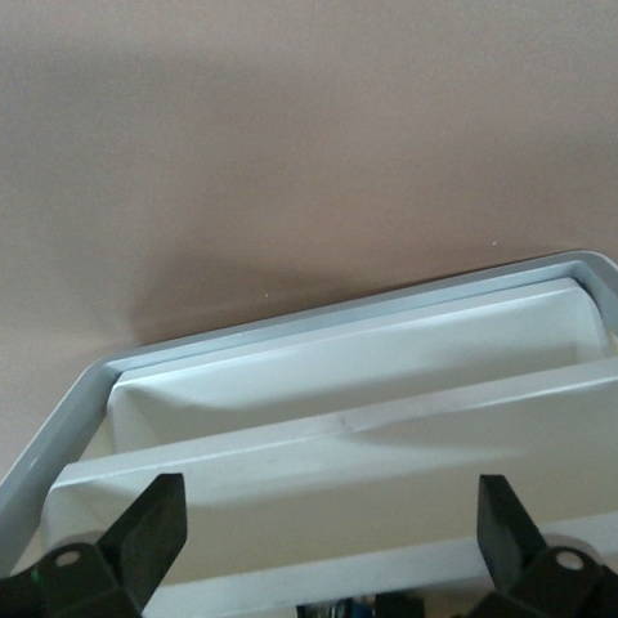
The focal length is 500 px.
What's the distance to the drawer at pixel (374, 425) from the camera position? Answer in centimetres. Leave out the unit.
19.5
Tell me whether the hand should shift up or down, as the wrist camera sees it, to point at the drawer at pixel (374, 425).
up
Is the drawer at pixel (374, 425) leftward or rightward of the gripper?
right
